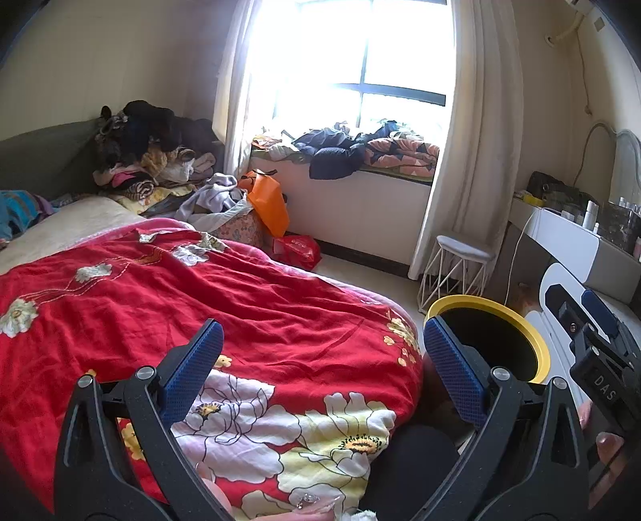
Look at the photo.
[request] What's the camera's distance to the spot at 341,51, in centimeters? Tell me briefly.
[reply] The depth of the spot at 341,51 is 184.9 centimeters.
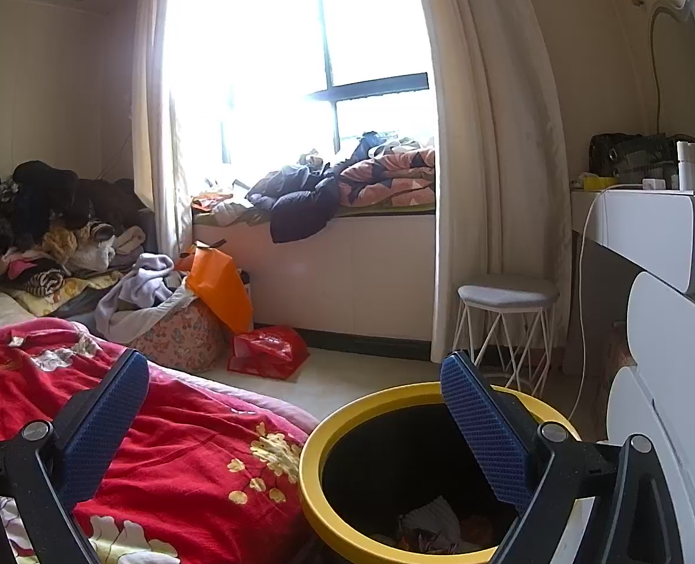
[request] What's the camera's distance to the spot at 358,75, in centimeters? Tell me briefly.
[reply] The depth of the spot at 358,75 is 209.2 centimeters.
